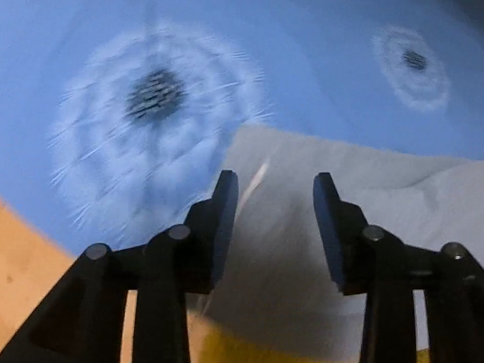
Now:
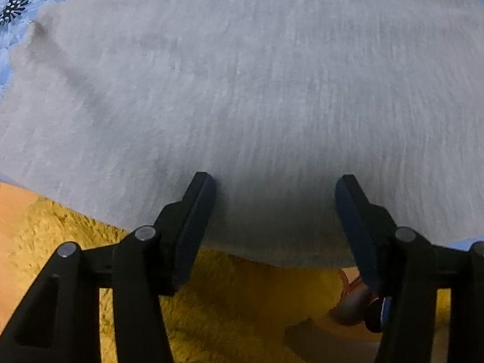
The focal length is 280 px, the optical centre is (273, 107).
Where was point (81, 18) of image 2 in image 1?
[286, 160]
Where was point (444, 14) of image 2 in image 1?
out of view
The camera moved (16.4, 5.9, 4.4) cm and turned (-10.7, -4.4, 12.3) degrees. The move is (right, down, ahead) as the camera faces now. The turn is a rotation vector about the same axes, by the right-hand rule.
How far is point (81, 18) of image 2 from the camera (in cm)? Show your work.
In image 1: (286, 160)
Lens distortion: too large to triangulate
Depth ≈ 15.6 cm
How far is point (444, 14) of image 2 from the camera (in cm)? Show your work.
In image 1: out of view, so can't triangulate
Depth ≈ 19.4 cm
